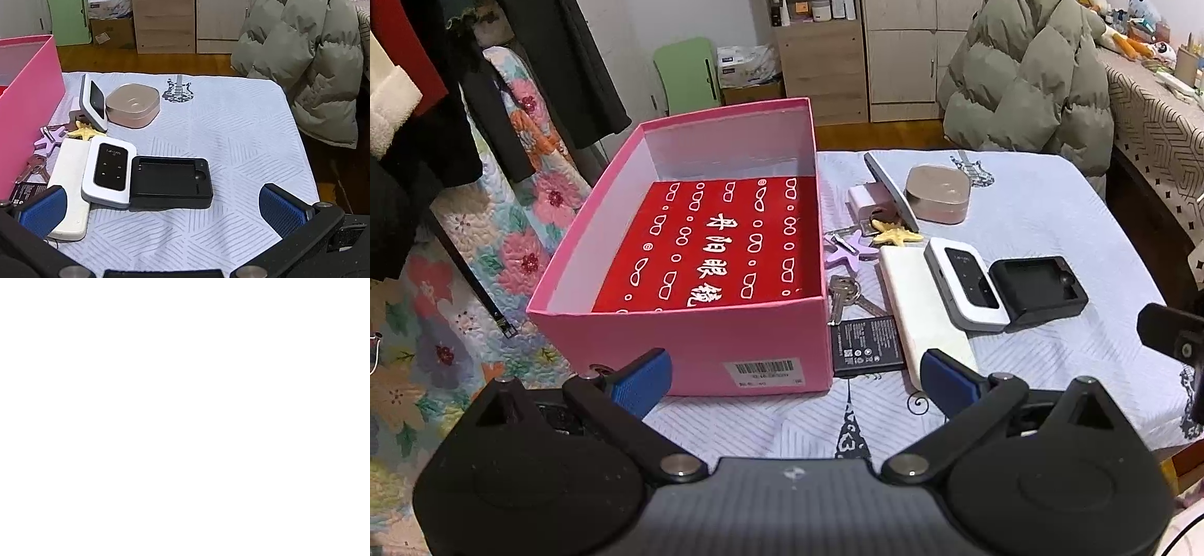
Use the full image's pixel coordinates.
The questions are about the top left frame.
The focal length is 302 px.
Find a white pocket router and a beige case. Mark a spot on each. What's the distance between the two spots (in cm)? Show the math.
White pocket router: at (110, 170), depth ≈ 33.4 cm
Beige case: at (132, 105), depth ≈ 42.6 cm
Difference in the image plane ≈ 8.1 cm
Depth difference = 42.6 − 33.4 = 9.2 cm
Distance = √(difference in the image plane² + depth difference²) = √(8.1² + 9.2²) = 12.3 cm
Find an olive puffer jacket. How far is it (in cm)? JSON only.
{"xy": [303, 50], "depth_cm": 82.7}
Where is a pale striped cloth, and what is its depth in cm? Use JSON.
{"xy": [226, 146], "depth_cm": 39.1}
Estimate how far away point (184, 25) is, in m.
2.079
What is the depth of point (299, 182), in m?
0.334
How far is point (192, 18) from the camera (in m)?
2.043
